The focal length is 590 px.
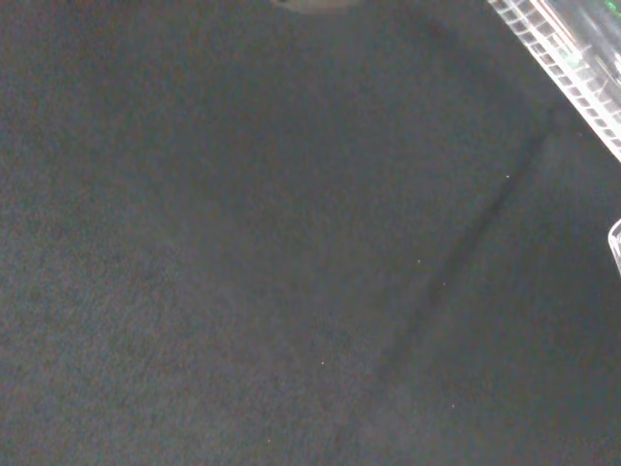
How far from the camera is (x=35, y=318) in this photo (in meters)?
0.253

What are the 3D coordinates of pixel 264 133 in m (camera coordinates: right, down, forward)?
(-0.022, -0.045, 0.266)

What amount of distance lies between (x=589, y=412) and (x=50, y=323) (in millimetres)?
269

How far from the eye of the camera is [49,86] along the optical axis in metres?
0.246

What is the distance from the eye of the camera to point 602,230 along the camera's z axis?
30.6 cm

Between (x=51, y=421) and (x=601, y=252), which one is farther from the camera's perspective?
(x=601, y=252)

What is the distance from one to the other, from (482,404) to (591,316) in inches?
2.87

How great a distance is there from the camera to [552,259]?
0.990ft

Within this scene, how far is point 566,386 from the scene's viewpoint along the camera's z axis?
0.310 metres

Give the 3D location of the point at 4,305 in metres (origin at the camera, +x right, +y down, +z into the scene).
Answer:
(-0.129, 0.030, 0.250)

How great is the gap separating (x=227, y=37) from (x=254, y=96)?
27 mm

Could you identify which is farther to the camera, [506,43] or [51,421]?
[506,43]

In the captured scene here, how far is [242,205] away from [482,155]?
119 mm

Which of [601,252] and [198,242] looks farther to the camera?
[601,252]

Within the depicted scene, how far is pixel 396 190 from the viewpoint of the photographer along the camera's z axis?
28.1cm

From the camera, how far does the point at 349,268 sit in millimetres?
280

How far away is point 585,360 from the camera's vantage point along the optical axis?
311 millimetres

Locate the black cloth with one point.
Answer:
(244, 244)
